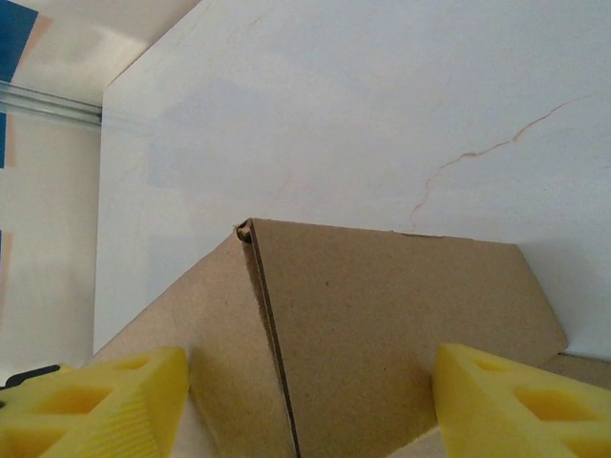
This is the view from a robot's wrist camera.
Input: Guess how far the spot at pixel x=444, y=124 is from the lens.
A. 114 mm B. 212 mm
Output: B. 212 mm
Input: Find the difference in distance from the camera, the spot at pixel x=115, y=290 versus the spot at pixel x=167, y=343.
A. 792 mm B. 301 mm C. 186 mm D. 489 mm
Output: D. 489 mm
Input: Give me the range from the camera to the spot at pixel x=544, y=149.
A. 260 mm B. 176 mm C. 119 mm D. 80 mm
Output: B. 176 mm
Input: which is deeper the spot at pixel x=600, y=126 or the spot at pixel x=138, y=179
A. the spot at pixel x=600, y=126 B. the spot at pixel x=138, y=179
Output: B. the spot at pixel x=138, y=179
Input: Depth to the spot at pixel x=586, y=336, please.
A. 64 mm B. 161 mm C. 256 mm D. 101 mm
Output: B. 161 mm
